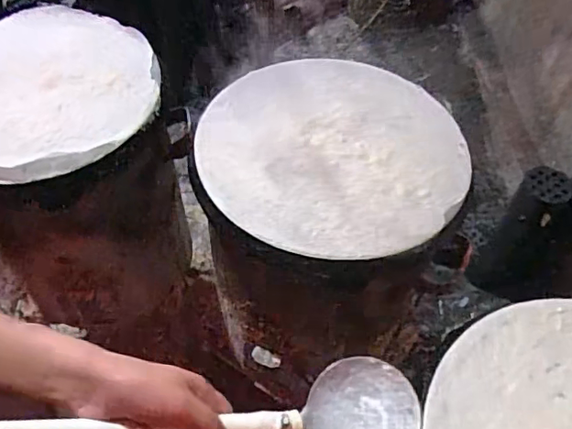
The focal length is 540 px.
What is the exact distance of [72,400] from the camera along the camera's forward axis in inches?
14.44

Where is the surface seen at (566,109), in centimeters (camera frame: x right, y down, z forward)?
(76.3, -28.6, 151.8)

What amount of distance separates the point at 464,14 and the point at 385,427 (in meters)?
1.801

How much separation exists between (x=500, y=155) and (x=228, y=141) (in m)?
1.255

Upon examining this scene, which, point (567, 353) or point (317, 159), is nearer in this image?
point (567, 353)

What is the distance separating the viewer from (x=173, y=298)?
3.802 feet

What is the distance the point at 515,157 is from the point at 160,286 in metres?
1.144

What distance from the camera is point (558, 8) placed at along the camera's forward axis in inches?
66.65

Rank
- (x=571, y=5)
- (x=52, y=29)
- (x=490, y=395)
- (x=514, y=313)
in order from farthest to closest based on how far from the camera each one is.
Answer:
(x=571, y=5), (x=52, y=29), (x=514, y=313), (x=490, y=395)

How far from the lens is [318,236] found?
0.658m

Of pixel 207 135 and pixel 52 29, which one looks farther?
pixel 52 29

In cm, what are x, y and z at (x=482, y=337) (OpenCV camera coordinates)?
(21.7, 13.6, 61.0)

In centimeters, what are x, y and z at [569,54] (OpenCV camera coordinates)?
(77.2, -43.7, 152.2)

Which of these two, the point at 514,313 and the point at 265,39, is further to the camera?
the point at 265,39

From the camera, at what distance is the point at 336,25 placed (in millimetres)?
1964

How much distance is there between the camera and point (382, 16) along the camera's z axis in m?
1.912

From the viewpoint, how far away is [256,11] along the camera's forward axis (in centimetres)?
200.1

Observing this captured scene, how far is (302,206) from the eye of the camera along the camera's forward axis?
682mm

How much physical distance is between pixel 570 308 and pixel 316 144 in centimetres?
36.5

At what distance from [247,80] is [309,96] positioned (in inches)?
3.99

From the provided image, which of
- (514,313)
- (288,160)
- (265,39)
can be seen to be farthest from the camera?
(265,39)

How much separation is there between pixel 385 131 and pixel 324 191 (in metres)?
0.147

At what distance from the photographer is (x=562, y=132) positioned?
1530 mm
